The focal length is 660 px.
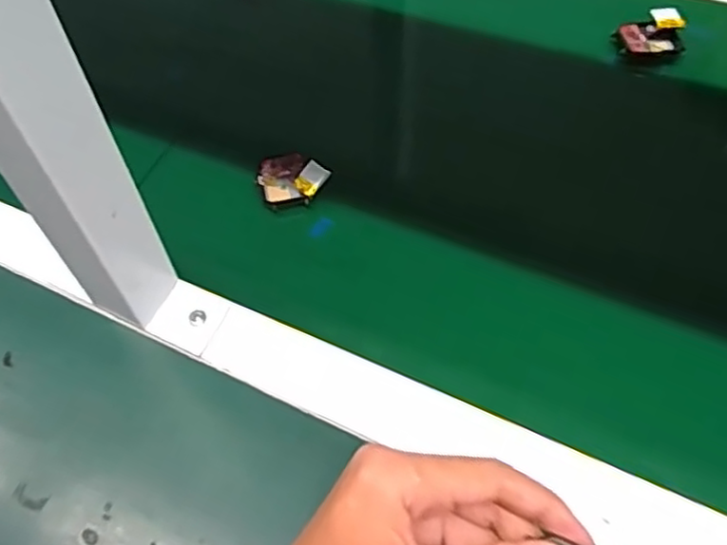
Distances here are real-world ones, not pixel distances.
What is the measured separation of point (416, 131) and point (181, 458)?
607mm

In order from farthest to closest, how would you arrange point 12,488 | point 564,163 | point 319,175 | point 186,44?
point 564,163 > point 186,44 > point 319,175 > point 12,488

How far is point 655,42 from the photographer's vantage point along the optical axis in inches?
20.33

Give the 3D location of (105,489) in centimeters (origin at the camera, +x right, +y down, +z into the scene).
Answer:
(-13.9, 11.3, 35.9)

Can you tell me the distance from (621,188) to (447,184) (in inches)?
9.13

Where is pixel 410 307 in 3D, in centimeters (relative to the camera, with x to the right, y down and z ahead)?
(4.1, 2.8, 65.5)

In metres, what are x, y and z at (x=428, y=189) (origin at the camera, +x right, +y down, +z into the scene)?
(0.085, -0.119, 0.912)

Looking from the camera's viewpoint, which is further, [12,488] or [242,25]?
[242,25]

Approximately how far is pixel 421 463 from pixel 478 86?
2.222ft

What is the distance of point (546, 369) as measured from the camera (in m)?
0.662

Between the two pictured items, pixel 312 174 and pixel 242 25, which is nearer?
pixel 312 174

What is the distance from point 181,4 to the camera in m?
0.611

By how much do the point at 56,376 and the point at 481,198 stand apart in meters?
0.661

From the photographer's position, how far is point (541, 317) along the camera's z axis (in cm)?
66.3

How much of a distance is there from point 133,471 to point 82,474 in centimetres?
2.8

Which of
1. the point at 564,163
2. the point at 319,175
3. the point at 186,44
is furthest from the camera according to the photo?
the point at 564,163

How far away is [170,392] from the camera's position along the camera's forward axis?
1.273 feet

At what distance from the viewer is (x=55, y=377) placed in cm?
38.9

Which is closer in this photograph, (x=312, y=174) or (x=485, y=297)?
(x=312, y=174)

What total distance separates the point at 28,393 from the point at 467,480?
254mm

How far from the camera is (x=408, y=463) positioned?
11.51 inches

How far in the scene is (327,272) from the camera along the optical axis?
628 millimetres

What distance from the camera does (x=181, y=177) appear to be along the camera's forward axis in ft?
1.655
